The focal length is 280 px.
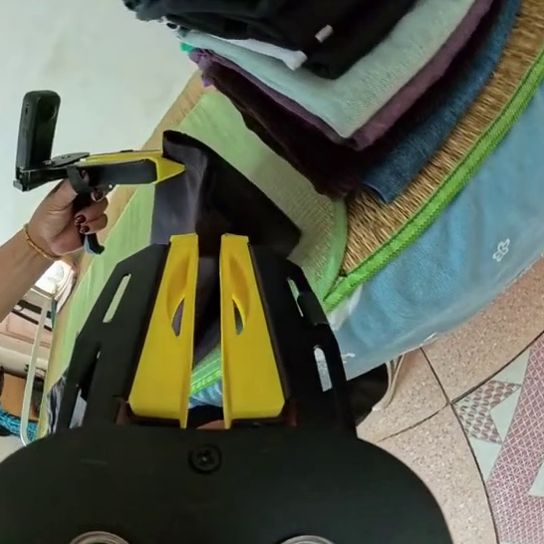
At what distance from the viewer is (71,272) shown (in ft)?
3.644

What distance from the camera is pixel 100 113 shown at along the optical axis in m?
0.847

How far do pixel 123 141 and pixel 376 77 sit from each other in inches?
45.93

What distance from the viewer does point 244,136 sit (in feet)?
1.575

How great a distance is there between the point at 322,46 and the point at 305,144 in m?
0.095

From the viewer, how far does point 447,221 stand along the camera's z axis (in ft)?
0.734

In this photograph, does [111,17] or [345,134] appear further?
[111,17]

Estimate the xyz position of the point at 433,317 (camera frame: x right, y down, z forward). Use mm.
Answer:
(178, 51, 285)

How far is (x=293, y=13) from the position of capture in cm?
12.0

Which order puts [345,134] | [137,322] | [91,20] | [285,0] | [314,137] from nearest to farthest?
[137,322] → [285,0] → [345,134] → [314,137] → [91,20]

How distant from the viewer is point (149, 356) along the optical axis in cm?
6.8

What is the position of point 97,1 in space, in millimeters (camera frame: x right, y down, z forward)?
(-529, -903, 522)

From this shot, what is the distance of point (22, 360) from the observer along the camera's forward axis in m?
1.819

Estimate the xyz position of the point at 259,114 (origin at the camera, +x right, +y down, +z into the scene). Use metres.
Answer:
(-0.008, -0.178, 0.288)

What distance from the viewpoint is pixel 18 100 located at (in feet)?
2.039

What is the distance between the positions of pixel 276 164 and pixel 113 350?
374 millimetres

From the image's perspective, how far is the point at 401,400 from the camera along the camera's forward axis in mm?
737

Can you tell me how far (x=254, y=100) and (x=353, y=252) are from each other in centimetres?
21.4

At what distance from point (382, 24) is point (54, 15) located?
42.98 inches

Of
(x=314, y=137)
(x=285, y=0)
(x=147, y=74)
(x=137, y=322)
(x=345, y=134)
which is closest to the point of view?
(x=137, y=322)

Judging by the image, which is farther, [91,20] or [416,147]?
[91,20]

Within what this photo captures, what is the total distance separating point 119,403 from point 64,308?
4.597 ft

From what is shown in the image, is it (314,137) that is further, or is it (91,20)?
(91,20)
